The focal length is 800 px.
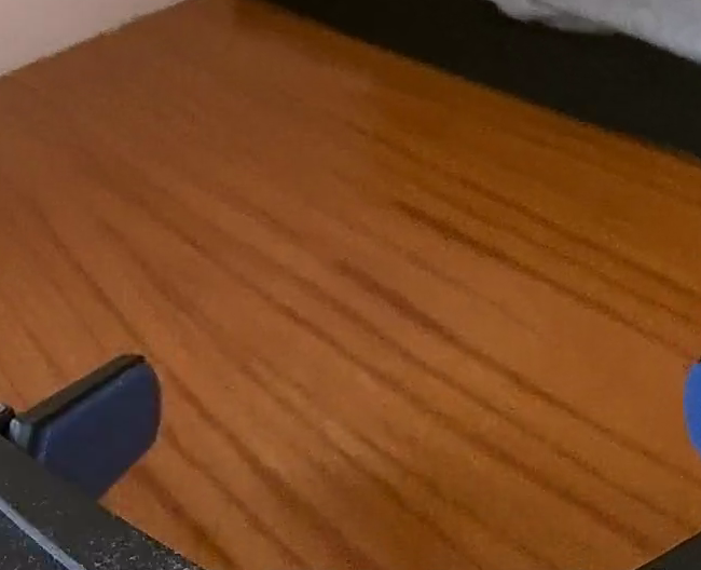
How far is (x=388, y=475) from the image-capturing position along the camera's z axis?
163 millimetres

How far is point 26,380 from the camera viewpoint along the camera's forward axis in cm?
19.4

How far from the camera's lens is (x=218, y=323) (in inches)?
8.05

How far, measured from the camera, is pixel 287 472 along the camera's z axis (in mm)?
167

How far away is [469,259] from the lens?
8.37 inches

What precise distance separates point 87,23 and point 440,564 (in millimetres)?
326

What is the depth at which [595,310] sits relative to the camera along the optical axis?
192 mm

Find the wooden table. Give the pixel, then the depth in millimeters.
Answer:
(365, 227), 229 millimeters

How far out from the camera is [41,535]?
0.068 metres

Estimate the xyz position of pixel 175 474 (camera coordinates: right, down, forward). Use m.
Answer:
(-0.038, 0.041, 0.168)

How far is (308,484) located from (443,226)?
92mm

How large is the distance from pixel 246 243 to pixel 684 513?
0.457 feet

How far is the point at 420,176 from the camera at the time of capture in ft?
0.804

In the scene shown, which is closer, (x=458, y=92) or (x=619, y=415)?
(x=619, y=415)

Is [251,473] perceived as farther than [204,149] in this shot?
No

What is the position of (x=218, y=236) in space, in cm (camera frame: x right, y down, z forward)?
(-3.9, -1.4, 23.2)

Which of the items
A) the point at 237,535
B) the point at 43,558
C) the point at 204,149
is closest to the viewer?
the point at 43,558

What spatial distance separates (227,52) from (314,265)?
0.519 ft
